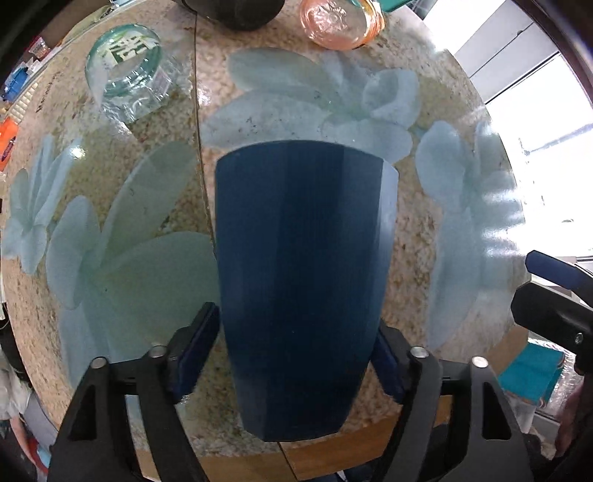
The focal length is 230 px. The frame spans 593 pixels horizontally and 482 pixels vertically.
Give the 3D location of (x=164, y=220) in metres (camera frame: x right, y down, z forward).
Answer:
(-0.079, -0.016, 0.124)

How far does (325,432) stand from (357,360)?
0.135 ft

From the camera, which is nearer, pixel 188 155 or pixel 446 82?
pixel 188 155

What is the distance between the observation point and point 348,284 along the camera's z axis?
0.211 ft

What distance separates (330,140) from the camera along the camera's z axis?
13.8 centimetres

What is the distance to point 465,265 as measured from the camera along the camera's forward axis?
145 millimetres

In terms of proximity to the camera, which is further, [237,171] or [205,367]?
[205,367]

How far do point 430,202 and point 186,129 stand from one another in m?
0.18

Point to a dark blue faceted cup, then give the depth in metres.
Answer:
(302, 281), 0.062 metres

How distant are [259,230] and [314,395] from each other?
0.06 meters

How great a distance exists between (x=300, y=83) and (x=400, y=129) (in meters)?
0.08

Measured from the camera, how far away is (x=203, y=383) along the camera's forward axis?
0.398 ft

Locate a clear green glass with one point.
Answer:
[123,72]

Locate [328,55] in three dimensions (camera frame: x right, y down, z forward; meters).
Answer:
(0.032, -0.165, 0.143)

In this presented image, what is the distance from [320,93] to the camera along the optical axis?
140 mm

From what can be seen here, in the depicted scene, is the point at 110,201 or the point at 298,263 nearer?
the point at 298,263

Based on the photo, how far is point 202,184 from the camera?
0.420 feet

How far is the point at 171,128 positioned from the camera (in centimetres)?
12.7

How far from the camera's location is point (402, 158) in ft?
0.47
